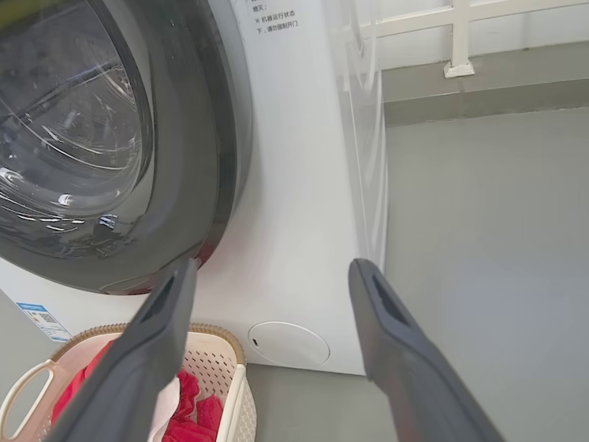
[INFO] camera range to the spot at (97, 174): 421 millimeters
[INFO] the spot at (132, 1) camera depth: 219 millimeters
[INFO] nearer item, the spot at (123, 209) vs the spot at (475, 180): the spot at (123, 209)
[INFO] the spot at (440, 337) range from camera: 540 millimeters
